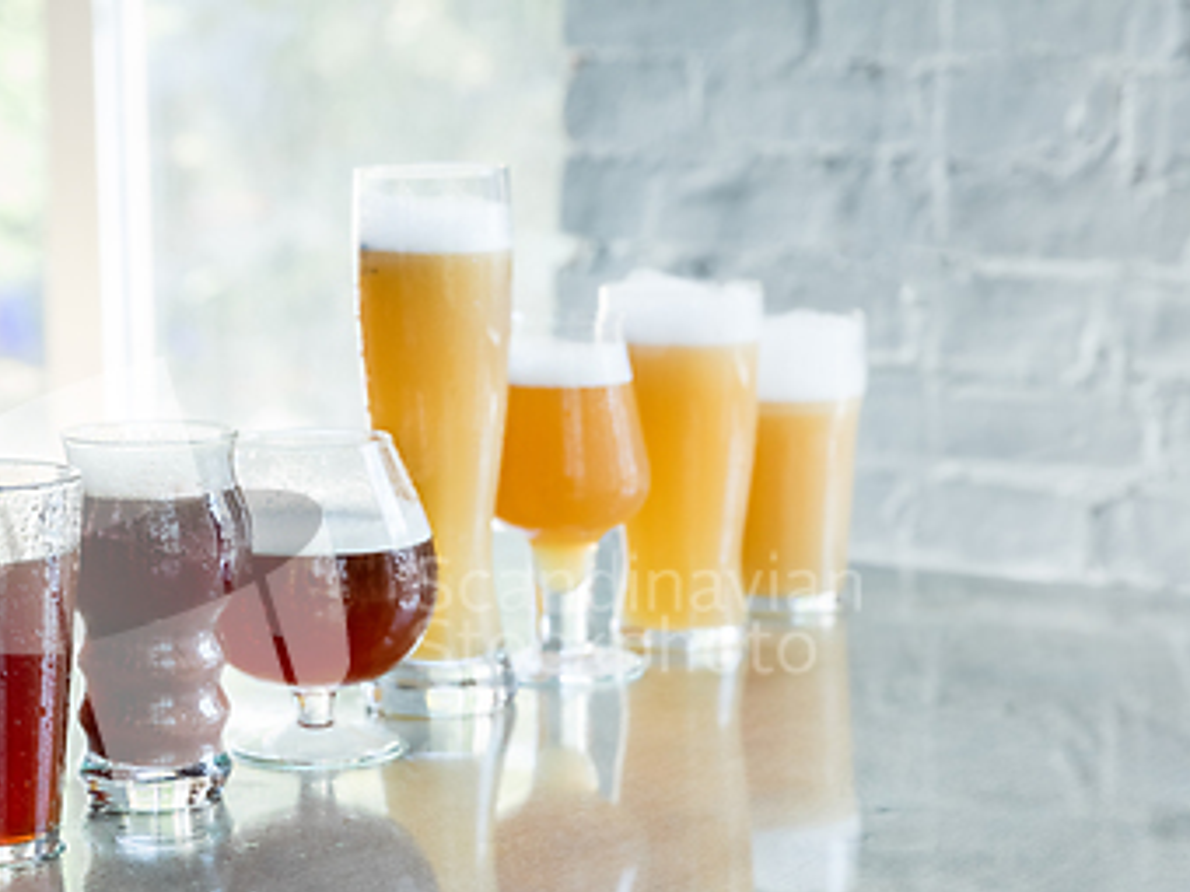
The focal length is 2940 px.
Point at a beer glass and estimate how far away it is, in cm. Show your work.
Pixel: (442, 404)
Opposite edges: (428, 166), (456, 711)
Span in pixels = √((456 - 428)² + (711 - 166)²) = 546 px
Physical span ≈ 23.1 cm
Distance from the camera = focal length · physical span / span in pixels = 2940 · 23.1 / 546 = 124.4 cm
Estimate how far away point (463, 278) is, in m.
1.230
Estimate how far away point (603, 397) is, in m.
1.305
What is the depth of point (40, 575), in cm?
99.2
